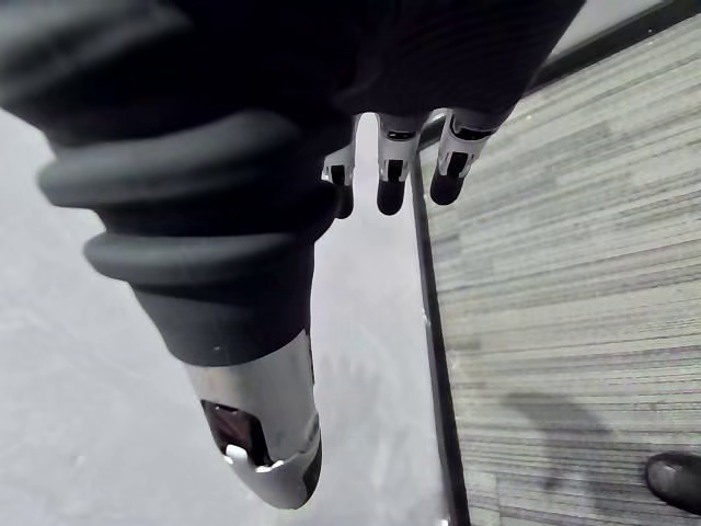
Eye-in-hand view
(1) For my depth test, please say which of the surface at column 376, row 96 and the surface at column 510, row 292 is the farther object. Reply in plain English.
Solution: The surface at column 510, row 292 sits farther back.
(2) How much distance lies between the surface at column 400, row 335 and the surface at column 376, row 96, point to point? Reply in plain English.
Solution: Straight line: 52.4 centimeters.
(3) Which is at a greater distance from the camera, the surface at column 31, row 239 or the surface at column 544, row 363? Reply in plain English.
Solution: That's the surface at column 544, row 363.
(4) Is the separation between the surface at column 400, row 335 and the camera under 100 centimeters? (Y/N)
Solution: Y
(5) Camera-to-surface at column 680, row 199 range? Reply in plain English.
Solution: It's 48.7 centimeters away.
(6) Guess how far the surface at column 403, row 446 is from the lens. Reply in plain English.
Solution: It's roughly 50.2 centimeters from the lens.
